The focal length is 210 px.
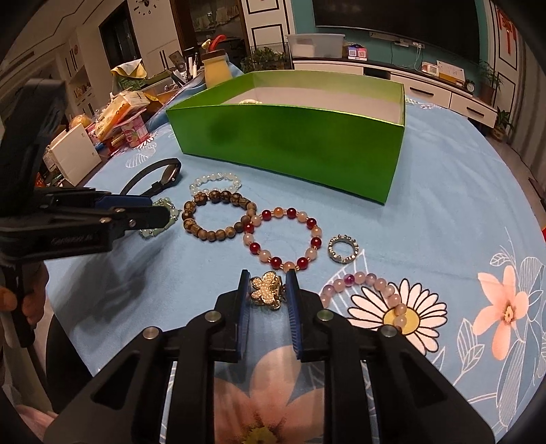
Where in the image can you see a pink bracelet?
(372, 290)

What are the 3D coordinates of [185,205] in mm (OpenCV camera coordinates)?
(-81, -16, 189)

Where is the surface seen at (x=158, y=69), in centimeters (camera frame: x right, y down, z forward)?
(-153.8, -212.1, 202.5)

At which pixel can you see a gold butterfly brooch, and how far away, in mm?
[266,292], 123 mm

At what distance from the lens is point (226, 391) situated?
90mm

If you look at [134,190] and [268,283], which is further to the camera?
[134,190]

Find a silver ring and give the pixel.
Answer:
(343, 253)

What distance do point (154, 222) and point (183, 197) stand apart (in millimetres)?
64

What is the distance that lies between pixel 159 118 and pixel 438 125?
591 millimetres

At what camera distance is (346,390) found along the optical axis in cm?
3.9

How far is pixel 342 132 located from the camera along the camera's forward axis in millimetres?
139

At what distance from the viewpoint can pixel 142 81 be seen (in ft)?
1.673

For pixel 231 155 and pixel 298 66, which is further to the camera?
pixel 298 66

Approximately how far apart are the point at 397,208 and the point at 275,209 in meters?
0.108

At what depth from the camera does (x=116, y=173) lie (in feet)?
0.965

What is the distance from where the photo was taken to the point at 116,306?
0.430 ft

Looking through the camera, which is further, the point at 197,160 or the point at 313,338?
the point at 197,160

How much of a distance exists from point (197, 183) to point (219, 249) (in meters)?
0.095

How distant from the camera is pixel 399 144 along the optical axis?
0.391 feet

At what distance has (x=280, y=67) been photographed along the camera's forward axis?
62.93 inches
